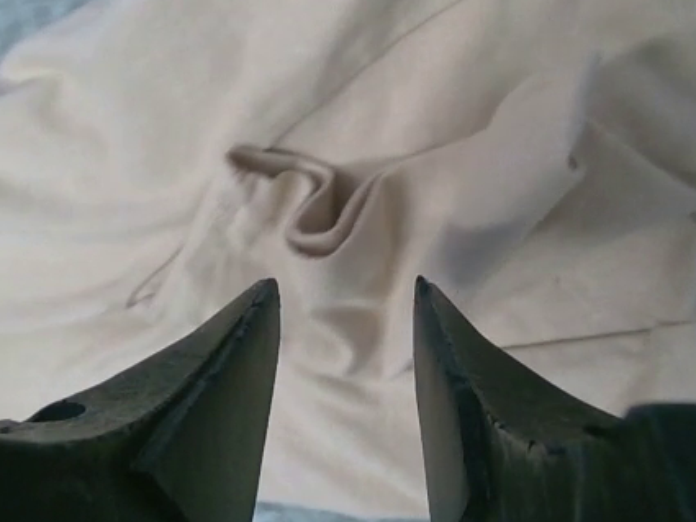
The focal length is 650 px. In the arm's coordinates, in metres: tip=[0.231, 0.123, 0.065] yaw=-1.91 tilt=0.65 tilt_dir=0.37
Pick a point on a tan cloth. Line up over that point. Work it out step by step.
Tan cloth: at (421, 49)
Spot straight below the gripper: (421, 225)
Offset right in the image ≈ -0.005 m
Offset up in the image ≈ 0.049 m
Image right, in the arm's axes = (cos(yaw), sin(yaw)) = (cos(-1.91), sin(-1.91)) = (-0.333, -0.943)
Image up, in the arm's axes = (-sin(yaw), cos(yaw)) = (0.943, -0.333)
Move = offset right × image right + offset up × image up = -0.005 × (-0.333, -0.943) + 0.049 × (0.943, -0.333) = (0.048, -0.012) m
Target = tip + move = (0.231, 0.123) + (0.048, -0.012) = (0.279, 0.111) m
Length of the move = √(0.048² + (-0.012)²) = 0.049 m
Already lined up (within 0.02 m)? 0.049 ≥ 0.02, so no
